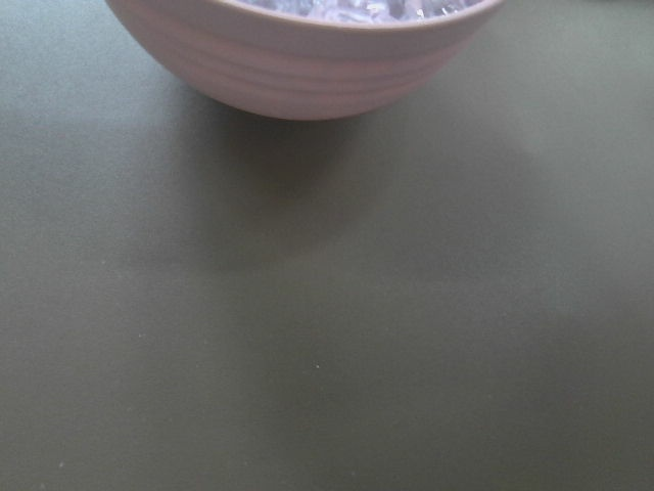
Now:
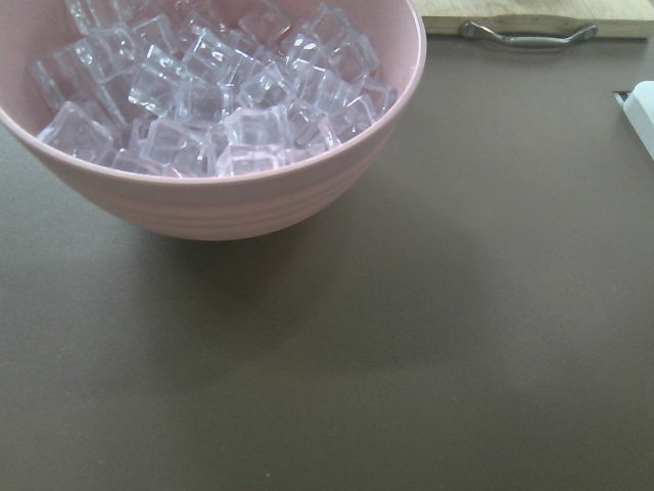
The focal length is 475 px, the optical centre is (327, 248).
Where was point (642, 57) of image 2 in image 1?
out of view
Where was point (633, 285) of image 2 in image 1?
out of view
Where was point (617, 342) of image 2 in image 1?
out of view
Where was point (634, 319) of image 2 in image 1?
out of view
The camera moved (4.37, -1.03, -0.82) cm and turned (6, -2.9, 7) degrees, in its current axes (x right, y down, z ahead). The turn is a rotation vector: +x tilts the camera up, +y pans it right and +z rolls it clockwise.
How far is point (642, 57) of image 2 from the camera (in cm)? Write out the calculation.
Same point in image 1: out of view, so can't triangulate
Depth by eye ≈ 38.9 cm
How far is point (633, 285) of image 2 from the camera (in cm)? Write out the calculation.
Same point in image 1: out of view, so can't triangulate
Depth by eye ≈ 27.2 cm
